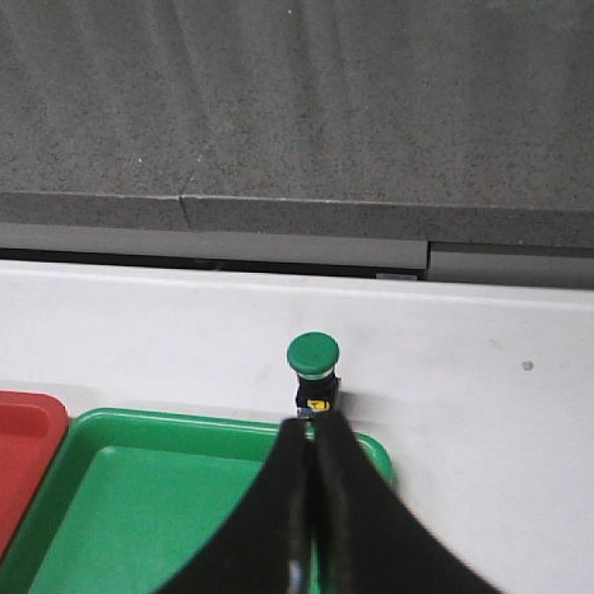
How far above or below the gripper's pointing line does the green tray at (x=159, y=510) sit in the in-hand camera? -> 237 millimeters down
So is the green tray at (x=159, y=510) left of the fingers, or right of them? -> Left
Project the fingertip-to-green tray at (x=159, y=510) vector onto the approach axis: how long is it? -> 272 millimeters
